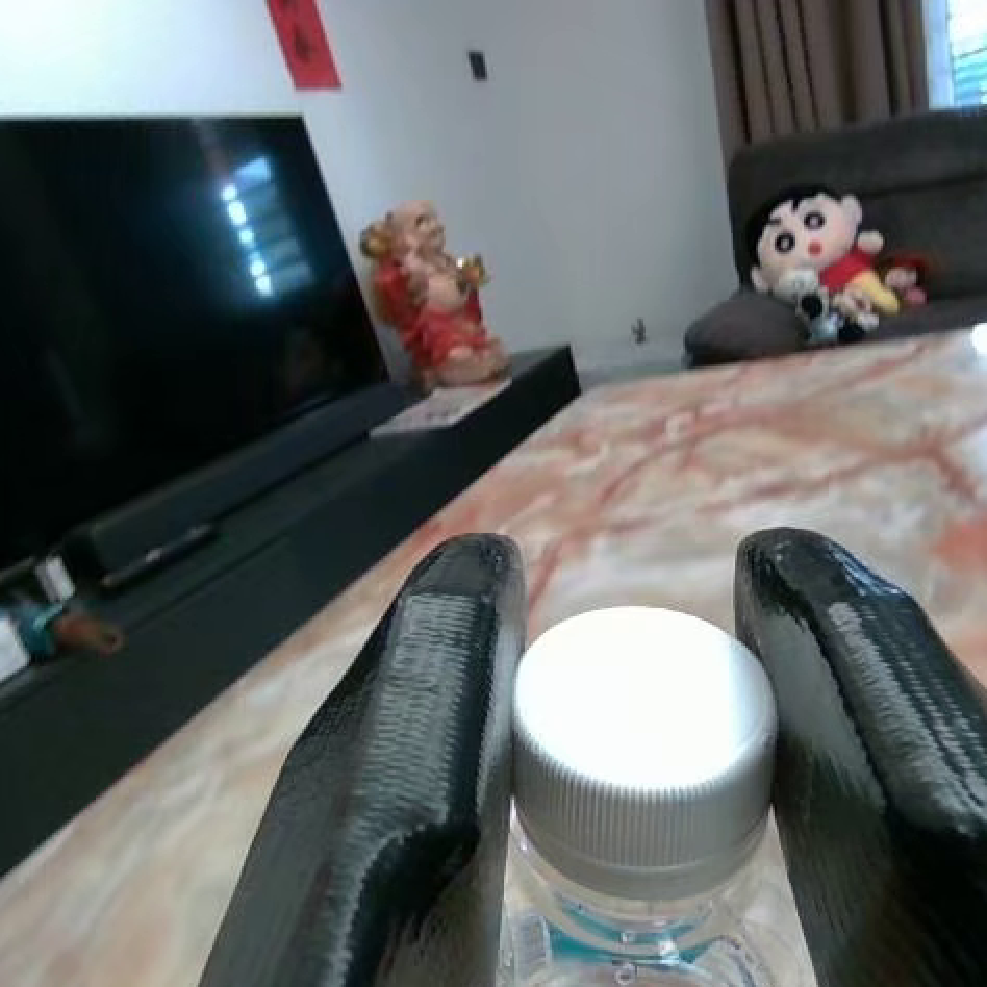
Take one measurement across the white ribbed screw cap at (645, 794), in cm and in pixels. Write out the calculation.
Actual size ≈ 3.0 cm
Endpoints: (645, 609), (645, 898)
Size in the image = 898 - 609 = 289 px
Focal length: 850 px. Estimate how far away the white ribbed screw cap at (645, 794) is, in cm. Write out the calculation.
Distance = focal length * actual size / size in the image = 850 * 3.0 / 289 = 8.8 cm
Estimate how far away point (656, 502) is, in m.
0.534
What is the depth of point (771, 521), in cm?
46.1
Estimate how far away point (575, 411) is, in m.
0.809
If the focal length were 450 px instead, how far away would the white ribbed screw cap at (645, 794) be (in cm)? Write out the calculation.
Distance = focal length * actual size / size in the image = 450 * 3.0 / 289 = 4.7 cm
